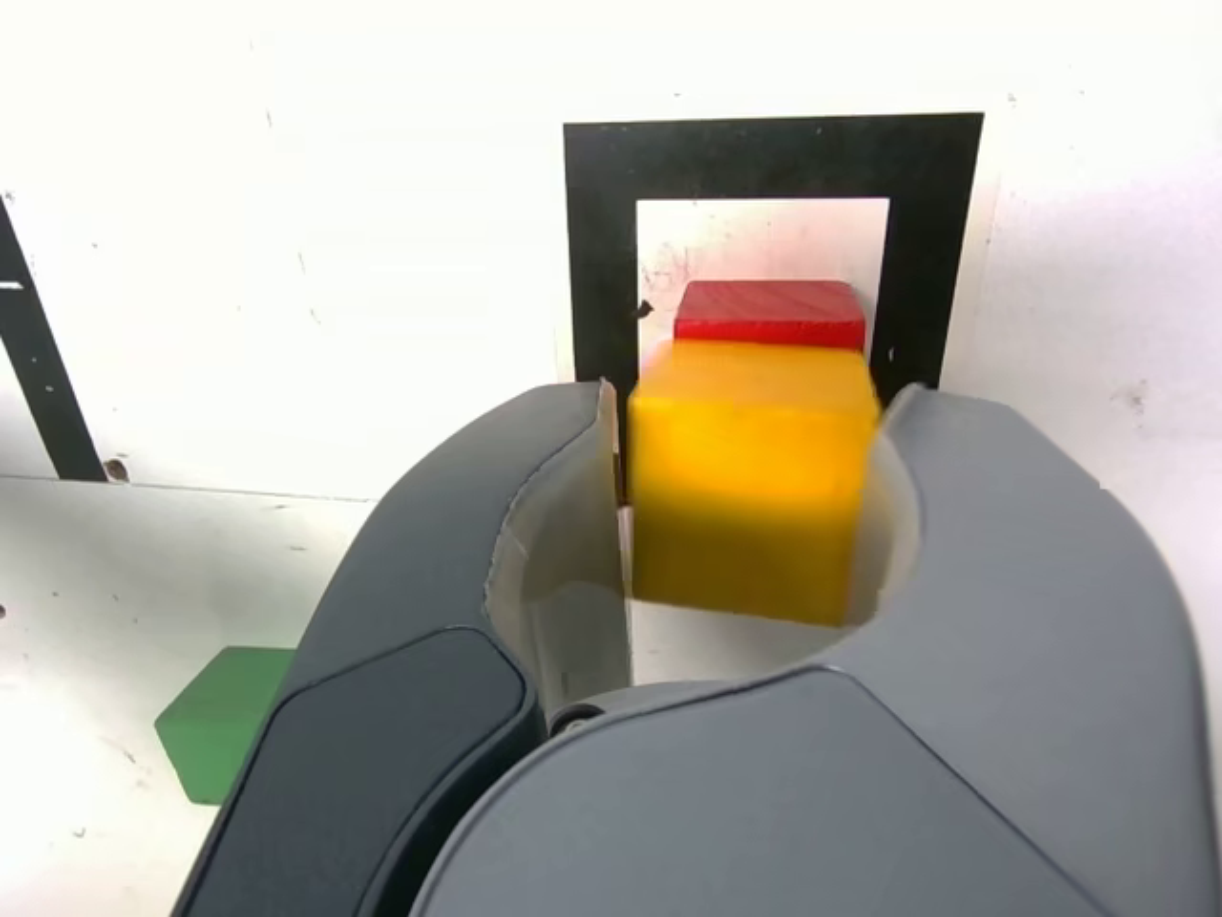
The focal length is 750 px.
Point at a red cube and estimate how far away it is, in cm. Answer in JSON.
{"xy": [768, 312], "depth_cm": 16.3}
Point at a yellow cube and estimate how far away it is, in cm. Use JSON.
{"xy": [755, 484], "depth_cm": 11.7}
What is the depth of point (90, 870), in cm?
36.9
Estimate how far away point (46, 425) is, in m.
0.252
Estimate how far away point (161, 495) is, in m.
0.257
